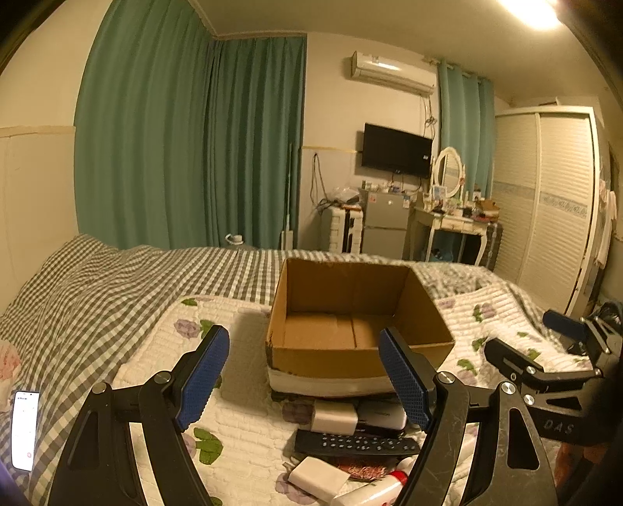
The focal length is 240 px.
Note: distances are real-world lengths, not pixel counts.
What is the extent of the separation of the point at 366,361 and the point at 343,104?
7.224ft

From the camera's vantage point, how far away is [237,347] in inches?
13.94

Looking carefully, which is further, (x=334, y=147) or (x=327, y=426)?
(x=334, y=147)

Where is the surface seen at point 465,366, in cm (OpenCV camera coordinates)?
(30.8, 19.1, 35.3)

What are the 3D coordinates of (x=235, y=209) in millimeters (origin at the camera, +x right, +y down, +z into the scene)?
(-660, -541, 2189)

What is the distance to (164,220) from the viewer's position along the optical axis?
4.217 ft

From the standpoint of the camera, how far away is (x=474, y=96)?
1.555m

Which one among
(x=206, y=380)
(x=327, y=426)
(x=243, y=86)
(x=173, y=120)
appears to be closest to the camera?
(x=206, y=380)

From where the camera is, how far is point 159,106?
97.1 centimetres

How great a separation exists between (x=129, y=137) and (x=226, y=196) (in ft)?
4.291

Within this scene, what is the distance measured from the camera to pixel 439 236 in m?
1.977

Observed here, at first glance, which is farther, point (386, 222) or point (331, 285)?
point (386, 222)

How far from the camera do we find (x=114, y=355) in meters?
0.231

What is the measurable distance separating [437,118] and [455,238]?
1205 mm

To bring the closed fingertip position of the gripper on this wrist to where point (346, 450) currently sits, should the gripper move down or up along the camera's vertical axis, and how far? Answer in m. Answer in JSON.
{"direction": "down", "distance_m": 0.173}

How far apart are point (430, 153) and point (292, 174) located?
1.311 metres

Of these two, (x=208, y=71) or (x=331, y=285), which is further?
(x=208, y=71)

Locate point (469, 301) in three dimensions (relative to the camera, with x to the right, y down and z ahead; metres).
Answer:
(0.412, 0.089, 0.493)

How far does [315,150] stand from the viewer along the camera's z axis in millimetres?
1967

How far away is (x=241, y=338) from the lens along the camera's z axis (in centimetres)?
37.2

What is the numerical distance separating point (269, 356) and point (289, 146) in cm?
207.3

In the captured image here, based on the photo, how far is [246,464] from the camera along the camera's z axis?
19.4cm

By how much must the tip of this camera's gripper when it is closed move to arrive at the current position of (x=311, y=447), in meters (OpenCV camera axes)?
(0.008, 0.170, 0.085)

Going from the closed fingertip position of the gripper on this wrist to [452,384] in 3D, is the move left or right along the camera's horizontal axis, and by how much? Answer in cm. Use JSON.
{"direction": "right", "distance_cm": 5.2}

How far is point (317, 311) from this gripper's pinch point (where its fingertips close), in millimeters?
317

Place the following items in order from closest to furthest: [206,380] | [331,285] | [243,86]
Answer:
[206,380] → [331,285] → [243,86]

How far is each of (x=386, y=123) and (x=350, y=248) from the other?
3.979 feet
